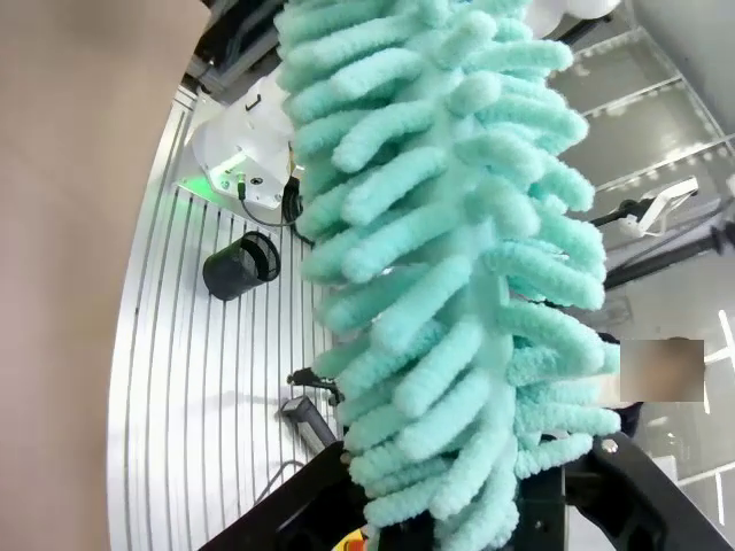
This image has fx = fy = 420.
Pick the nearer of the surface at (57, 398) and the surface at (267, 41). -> The surface at (57, 398).
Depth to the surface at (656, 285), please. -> Around 210.4 cm.
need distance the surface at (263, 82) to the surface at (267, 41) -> Around 103.6 cm.
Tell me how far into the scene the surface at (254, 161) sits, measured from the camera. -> Around 64.5 cm.
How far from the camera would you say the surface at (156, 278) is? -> Around 56.6 cm.
